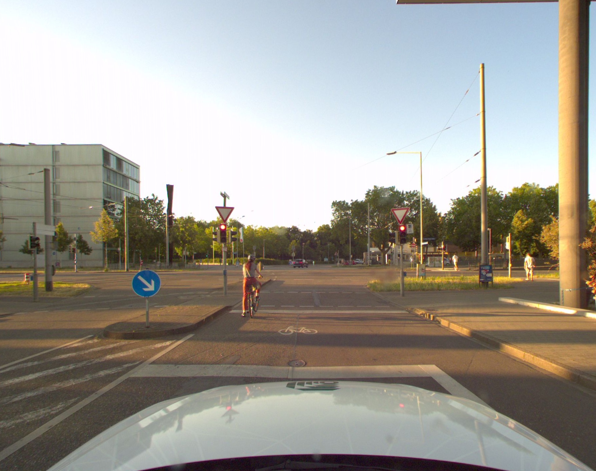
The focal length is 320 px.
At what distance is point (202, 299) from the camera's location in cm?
1339

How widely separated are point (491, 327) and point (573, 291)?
445 centimetres

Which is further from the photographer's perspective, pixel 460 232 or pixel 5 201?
pixel 5 201

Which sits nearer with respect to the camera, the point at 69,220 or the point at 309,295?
the point at 309,295

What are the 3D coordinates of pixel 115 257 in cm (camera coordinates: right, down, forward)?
(-4236, 516, 7565)

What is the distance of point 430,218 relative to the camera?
2265 inches

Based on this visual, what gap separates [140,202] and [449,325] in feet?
253

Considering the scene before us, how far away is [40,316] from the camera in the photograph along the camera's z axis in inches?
405

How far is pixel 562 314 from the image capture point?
7.85 meters

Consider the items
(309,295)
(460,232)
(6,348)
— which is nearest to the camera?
(6,348)

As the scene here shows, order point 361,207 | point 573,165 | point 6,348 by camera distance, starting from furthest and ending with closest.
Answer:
point 361,207, point 573,165, point 6,348

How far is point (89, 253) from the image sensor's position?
70.1 m

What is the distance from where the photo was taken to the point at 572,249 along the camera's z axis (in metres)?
8.97

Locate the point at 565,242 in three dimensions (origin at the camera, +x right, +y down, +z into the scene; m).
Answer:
(7.85, 0.21, 9.12)

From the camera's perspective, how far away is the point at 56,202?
71053 mm

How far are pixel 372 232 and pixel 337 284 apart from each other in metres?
44.8

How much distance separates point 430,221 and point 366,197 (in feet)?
51.3

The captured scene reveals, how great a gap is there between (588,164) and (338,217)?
5779 centimetres

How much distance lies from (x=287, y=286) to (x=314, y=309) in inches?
351

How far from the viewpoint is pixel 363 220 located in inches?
2513

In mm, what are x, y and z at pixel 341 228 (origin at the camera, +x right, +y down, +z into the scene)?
(9503, -1314, 68481)

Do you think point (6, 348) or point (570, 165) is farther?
point (570, 165)

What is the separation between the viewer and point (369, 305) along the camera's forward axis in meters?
11.5
